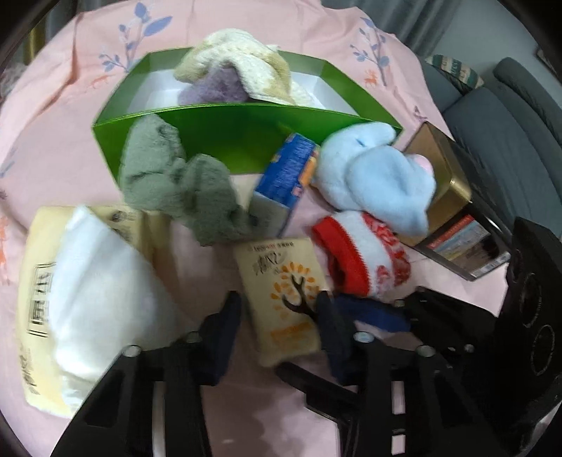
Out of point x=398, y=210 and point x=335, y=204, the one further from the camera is point x=335, y=204.
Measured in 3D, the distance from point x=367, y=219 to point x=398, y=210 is 1.0 inches.
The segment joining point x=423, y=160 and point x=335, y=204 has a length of 3.2 inches.
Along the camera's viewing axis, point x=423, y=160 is 5.1 inches out.
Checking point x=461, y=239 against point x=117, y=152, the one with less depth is point x=117, y=152.
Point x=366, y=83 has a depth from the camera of 15.6 inches.
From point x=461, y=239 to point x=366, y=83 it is 17.8 inches.
